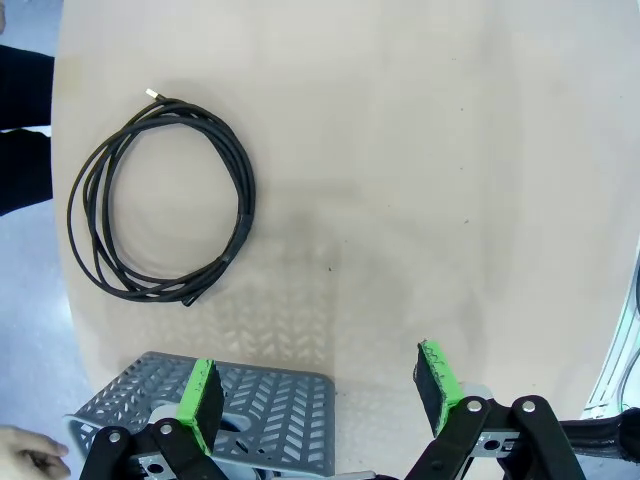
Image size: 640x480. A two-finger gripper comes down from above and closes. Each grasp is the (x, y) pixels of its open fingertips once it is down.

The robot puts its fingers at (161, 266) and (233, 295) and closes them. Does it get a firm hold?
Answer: No

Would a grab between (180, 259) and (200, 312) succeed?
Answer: Yes

